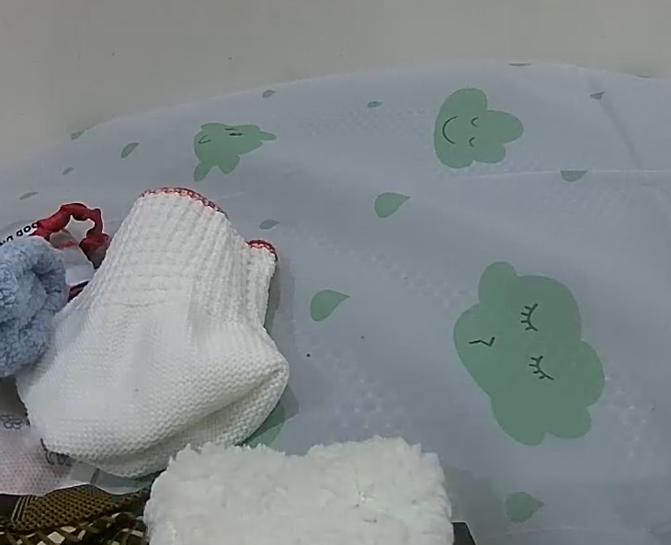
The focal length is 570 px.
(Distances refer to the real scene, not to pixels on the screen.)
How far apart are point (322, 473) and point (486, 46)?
0.297 m

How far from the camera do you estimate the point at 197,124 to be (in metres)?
0.326

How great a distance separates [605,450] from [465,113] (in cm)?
20.2

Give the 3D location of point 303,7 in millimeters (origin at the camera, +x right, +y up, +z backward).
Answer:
(-18, 162, -317)

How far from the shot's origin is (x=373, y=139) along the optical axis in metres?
0.277

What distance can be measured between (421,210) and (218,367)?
11.3 cm

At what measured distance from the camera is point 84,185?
1.022 ft

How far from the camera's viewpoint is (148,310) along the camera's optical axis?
150 mm

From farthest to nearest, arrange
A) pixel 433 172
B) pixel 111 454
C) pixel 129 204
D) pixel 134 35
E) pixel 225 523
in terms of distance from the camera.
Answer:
pixel 134 35 > pixel 129 204 > pixel 433 172 > pixel 111 454 > pixel 225 523

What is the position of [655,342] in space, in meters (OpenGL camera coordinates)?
(0.096, -0.017, -0.151)

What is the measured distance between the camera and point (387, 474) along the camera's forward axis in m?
0.091

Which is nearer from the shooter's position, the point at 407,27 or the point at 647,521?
the point at 647,521

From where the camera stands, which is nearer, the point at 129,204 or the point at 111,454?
the point at 111,454

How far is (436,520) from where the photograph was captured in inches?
3.32

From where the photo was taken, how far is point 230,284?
166 mm

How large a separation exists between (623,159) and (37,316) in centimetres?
24.3

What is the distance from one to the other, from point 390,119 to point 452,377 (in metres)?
0.175

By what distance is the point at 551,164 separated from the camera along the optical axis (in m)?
0.238

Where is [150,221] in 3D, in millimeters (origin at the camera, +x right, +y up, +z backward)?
(-57, 17, -171)

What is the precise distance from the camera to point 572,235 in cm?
19.6

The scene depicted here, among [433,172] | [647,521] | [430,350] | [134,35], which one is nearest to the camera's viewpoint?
[647,521]

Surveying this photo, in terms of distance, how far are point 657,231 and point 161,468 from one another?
0.629 feet

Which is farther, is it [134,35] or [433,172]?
[134,35]
